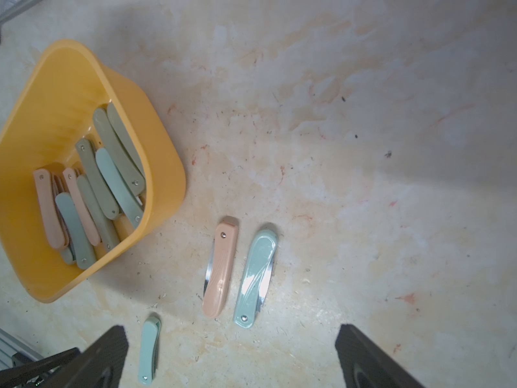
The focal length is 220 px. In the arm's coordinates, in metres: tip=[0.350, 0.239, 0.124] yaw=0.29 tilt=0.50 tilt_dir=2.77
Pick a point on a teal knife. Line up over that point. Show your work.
Teal knife: at (258, 267)
Where the gripper would land: (284, 245)
Gap right in the image ~ -0.021 m
Gap up in the image ~ -0.020 m
Image right, in the arm's axes = (cos(yaw), sin(yaw)) = (cos(0.29), sin(0.29)) = (0.958, 0.286)
Image up, in the arm's axes = (-sin(yaw), cos(yaw)) = (-0.286, 0.958)
Move = gap right * image right + gap up * image up = -0.021 * (0.958, 0.286) + (-0.020) * (-0.286, 0.958) = (-0.014, -0.025) m
Target = tip + move = (0.350, 0.239) + (-0.014, -0.025) = (0.336, 0.214) m
Length of the move = sqrt((-0.014)**2 + (-0.025)**2) = 0.029 m
Lined up before the move (within 0.02 m)? 0.029 >= 0.02, so no
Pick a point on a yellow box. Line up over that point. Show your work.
Yellow box: at (71, 85)
Where the gripper would land: (284, 245)
Gap right in the image ~ -0.193 m
Gap up in the image ~ 0.135 m
Image right, in the arm's axes = (cos(yaw), sin(yaw)) = (cos(0.29), sin(0.29)) = (0.958, 0.286)
Image up, in the arm's axes = (-sin(yaw), cos(yaw)) = (-0.286, 0.958)
Move = gap right * image right + gap up * image up = -0.193 * (0.958, 0.286) + 0.135 * (-0.286, 0.958) = (-0.224, 0.074) m
Target = tip + move = (0.350, 0.239) + (-0.224, 0.074) = (0.126, 0.313) m
Length of the move = sqrt((-0.224)**2 + 0.074**2) = 0.236 m
Lined up before the move (within 0.02 m)? 0.236 >= 0.02, so no
